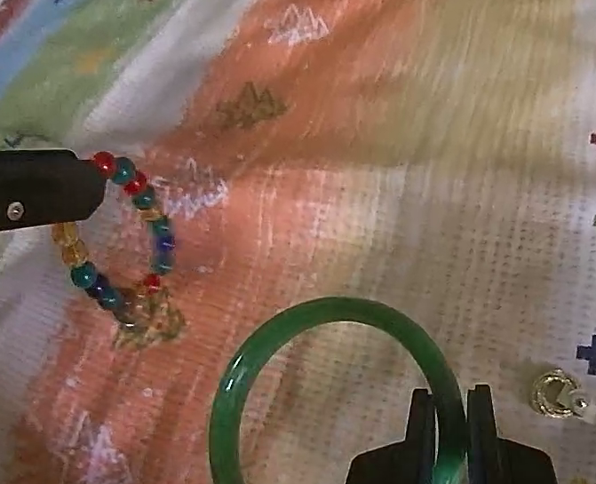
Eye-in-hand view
[request] Depth-wise, the small gold earring at (559,394) or the spot at pixel (139,273): which comes first?
[reply] small gold earring at (559,394)
[request] The spot at pixel (102,65) is how far from the camera in inches? Round it. Number only.
[reply] 14
[request] Tell me the distance from the viewpoint to the spot at pixel (185,461). (in inches) Round it. Number only.
[reply] 8
[request] how far is the small gold earring at (559,394) from the spot at pixel (412,473) in real life
(in inches) Round it. Number only.
[reply] 5
[request] whats closer to the camera the spot at pixel (135,17) or the spot at pixel (327,36)
[reply] spot at pixel (327,36)
